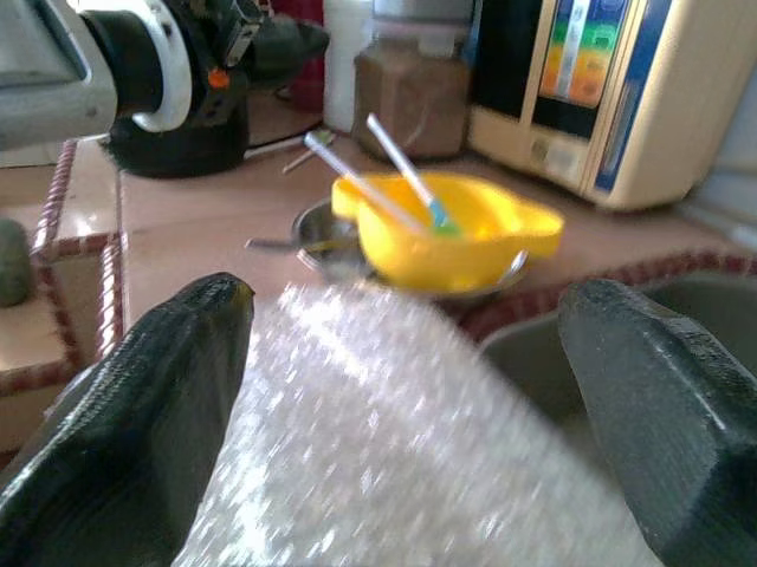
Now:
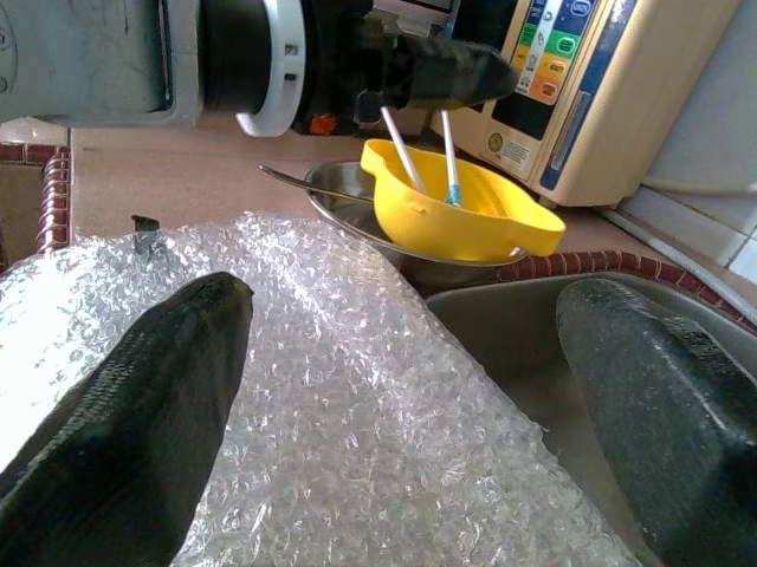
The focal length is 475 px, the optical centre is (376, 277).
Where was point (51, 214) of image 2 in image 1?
[110, 308]
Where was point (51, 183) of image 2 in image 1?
[107, 274]
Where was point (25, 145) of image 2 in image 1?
[83, 238]
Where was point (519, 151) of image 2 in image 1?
[567, 158]
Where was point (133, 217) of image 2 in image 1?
hidden
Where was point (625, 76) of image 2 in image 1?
[675, 62]
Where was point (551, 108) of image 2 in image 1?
[596, 107]
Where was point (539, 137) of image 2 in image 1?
[587, 140]
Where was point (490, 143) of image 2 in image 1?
[533, 154]
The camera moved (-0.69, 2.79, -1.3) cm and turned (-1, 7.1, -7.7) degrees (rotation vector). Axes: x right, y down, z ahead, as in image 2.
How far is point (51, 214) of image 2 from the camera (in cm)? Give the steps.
In image 1: (110, 308)
Lens distortion: small
With the camera's turn undone = (110, 308) rotated by (1, -7.1, 7.7) degrees = (25, 259)
Disparity in y = 259 − 214 = 45 px
Pixels from centre = 259 − 277 = -18 px
Depth = (focal length × move down − pixels from centre × move ahead) ÷ disparity = (475 × 2.79 − (-18) × (-1.3)) ÷ 45 = (1325.25 − 23.4) ÷ 45 = 1301.85 ÷ 45 = 28.9 cm
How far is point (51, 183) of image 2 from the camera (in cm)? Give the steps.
In image 1: (107, 274)
Lens distortion: small
With the camera's turn undone = (107, 274) rotated by (1, -7.1, 7.7) degrees = (27, 222)
Disparity in y = 222 − 183 = 39 px
Pixels from centre = 222 − 277 = -55 px
Depth = (focal length × move down − pixels from centre × move ahead) ÷ disparity = (475 × 2.79 − (-55) × (-1.3)) ÷ 39 = (1325.25 − 71.5) ÷ 39 = 1253.75 ÷ 39 = 32.1 cm
